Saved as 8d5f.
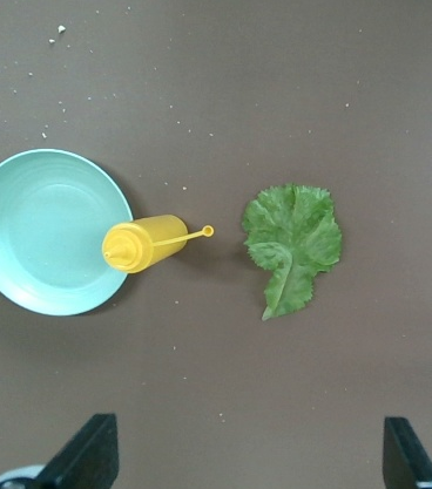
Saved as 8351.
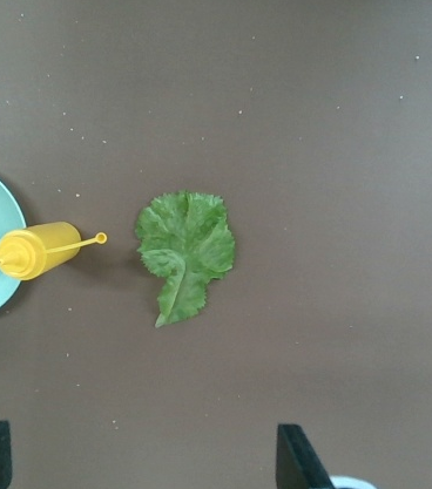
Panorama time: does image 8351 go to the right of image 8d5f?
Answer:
yes
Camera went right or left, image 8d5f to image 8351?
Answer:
right
